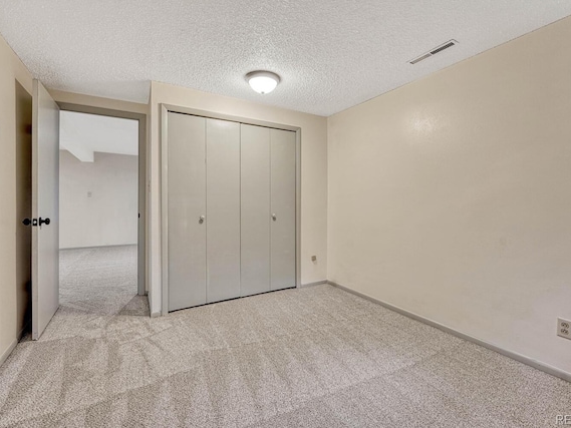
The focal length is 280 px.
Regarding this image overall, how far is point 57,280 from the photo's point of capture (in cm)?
311

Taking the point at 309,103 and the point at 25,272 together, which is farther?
the point at 309,103

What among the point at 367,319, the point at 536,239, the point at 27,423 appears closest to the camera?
the point at 27,423

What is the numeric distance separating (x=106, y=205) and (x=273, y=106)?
5.95 metres

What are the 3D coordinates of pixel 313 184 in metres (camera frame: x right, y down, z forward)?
(0.39, -0.40, 3.86)

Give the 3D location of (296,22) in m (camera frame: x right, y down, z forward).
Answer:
(0.08, -1.27, 1.86)

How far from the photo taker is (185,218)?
3.04 meters

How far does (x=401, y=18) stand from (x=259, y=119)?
1.96 meters

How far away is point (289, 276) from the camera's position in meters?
3.72

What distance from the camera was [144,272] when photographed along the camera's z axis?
3624mm

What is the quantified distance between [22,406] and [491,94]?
366 centimetres

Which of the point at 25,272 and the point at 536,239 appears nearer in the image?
the point at 536,239

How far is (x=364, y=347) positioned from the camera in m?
2.20

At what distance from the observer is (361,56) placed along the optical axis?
227 centimetres

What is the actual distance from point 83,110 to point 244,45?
2.21m

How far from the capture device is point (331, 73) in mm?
2589

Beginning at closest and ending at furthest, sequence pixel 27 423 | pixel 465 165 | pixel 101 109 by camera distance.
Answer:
pixel 27 423
pixel 465 165
pixel 101 109

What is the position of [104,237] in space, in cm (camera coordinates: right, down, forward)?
(-459, 59, 742)

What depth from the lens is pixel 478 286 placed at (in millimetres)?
2209

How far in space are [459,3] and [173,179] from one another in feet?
8.93

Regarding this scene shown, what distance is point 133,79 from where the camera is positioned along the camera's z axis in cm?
281

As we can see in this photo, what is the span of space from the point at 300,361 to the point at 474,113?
237 centimetres

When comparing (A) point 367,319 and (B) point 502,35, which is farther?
(A) point 367,319
